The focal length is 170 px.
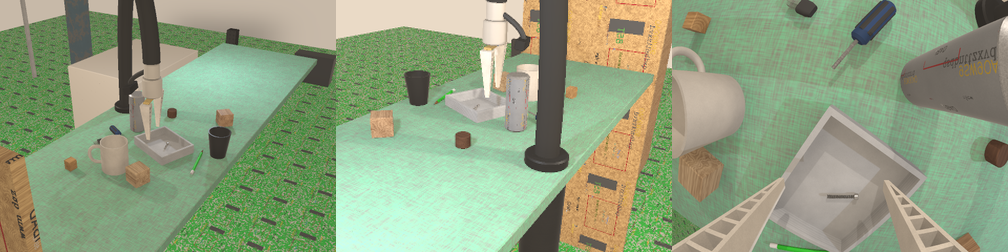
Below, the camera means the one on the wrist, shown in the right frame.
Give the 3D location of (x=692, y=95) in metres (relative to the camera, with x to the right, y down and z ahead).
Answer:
(-0.115, -0.024, 0.097)

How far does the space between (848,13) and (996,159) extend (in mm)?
253

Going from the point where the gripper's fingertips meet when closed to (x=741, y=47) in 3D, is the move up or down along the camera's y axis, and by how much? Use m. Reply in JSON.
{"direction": "up", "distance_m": 0.142}

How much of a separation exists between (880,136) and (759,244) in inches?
10.50

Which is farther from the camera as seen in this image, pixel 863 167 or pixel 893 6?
pixel 863 167

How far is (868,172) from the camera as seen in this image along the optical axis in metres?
0.18

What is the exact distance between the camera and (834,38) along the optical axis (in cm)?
16.1

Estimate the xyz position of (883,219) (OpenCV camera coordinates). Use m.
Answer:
(0.048, 0.103, 0.166)

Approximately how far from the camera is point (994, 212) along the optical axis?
199mm

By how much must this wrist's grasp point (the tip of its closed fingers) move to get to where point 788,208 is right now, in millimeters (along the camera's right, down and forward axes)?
(-60, 58, 62)

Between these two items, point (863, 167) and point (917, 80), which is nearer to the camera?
point (917, 80)

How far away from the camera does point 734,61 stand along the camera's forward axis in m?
0.17

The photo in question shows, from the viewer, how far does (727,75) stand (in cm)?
16.6

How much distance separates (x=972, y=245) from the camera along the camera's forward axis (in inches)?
6.91

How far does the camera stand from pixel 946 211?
0.20 meters

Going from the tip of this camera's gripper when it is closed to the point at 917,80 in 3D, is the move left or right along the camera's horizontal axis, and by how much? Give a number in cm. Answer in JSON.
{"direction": "right", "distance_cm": 6.6}

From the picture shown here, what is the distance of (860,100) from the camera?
0.17 m

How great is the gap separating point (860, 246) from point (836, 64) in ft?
0.80

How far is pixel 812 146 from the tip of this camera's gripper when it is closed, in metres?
0.06

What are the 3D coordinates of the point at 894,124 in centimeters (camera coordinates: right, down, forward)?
(5.8, -0.1, 17.6)

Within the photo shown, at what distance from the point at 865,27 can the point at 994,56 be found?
0.404ft

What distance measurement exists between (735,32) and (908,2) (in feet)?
0.68

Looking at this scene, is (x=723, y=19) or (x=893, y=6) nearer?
(x=893, y=6)

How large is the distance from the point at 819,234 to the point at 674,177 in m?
0.30

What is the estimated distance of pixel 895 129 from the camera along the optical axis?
0.579ft
